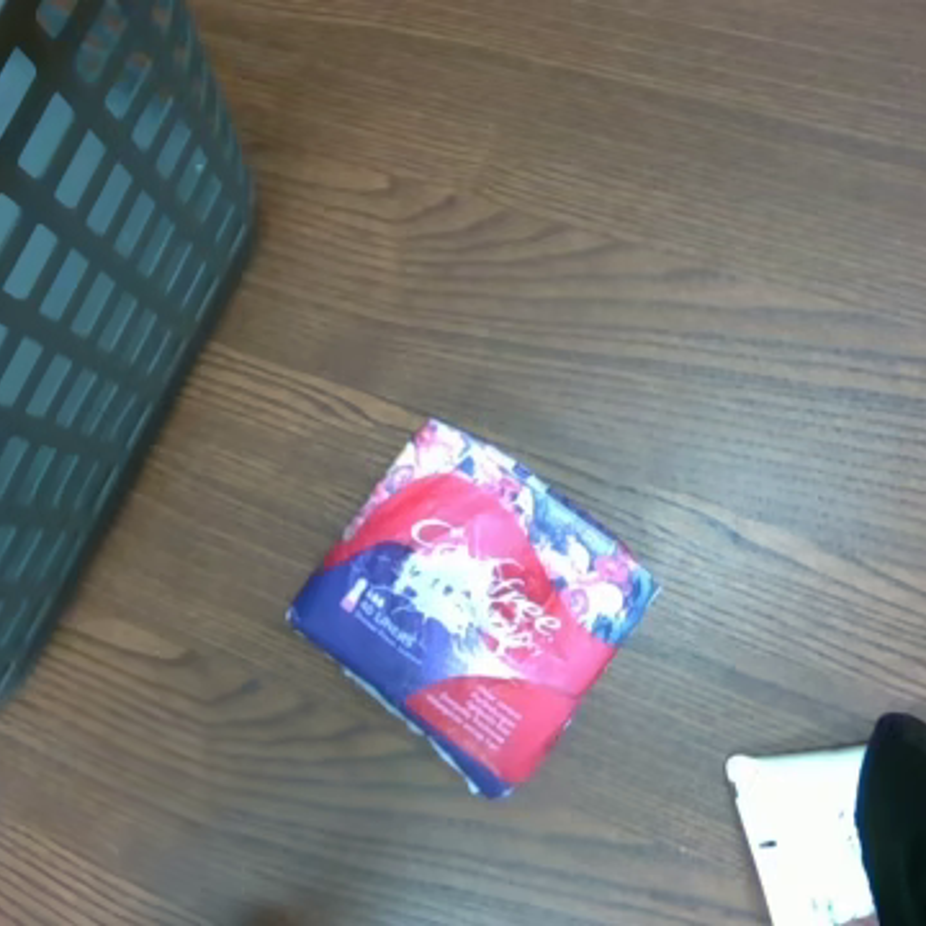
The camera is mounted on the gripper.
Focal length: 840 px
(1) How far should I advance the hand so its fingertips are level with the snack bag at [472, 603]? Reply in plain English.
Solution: The approach-axis offset between the TCP and the snack bag at [472, 603] is 234 mm.
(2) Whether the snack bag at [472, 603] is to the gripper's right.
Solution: yes
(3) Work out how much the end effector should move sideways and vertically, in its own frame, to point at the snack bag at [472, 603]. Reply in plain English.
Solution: In the gripper's frame, pointing the fingers straight at the snack bag at [472, 603] calls for a shift of 28 mm right and 145 mm down.
